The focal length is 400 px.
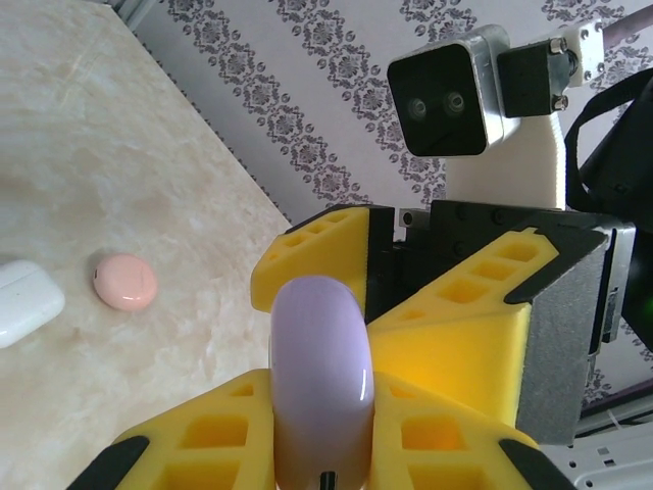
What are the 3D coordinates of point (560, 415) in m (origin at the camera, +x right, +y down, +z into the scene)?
(0.064, 0.044, 0.105)

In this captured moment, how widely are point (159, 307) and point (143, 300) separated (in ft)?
0.105

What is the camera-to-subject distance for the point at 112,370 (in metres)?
0.286

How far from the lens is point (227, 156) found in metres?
0.591

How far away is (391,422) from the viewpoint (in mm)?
69

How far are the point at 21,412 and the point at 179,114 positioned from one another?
42.6 cm

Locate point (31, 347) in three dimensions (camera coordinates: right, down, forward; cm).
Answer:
(-18.4, 6.3, 25.3)

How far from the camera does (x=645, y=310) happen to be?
0.208 metres

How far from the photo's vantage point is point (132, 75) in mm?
515

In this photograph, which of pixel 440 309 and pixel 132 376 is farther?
pixel 132 376

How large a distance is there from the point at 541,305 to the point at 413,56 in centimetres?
10.3

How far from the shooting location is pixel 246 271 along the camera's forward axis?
47.6cm

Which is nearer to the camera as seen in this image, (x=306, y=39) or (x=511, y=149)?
(x=511, y=149)

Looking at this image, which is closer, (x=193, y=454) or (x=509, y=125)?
(x=193, y=454)

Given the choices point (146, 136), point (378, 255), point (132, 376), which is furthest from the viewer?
point (146, 136)

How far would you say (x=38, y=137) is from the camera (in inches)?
13.67

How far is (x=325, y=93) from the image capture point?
613 mm

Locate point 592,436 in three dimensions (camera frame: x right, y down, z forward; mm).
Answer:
(427, 294, 621)

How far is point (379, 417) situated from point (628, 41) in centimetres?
65.0

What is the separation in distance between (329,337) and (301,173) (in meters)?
0.612

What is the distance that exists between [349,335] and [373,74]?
22.99 inches

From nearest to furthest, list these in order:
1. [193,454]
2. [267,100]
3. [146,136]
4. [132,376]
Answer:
[193,454]
[132,376]
[146,136]
[267,100]

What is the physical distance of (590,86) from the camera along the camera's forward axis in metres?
0.526
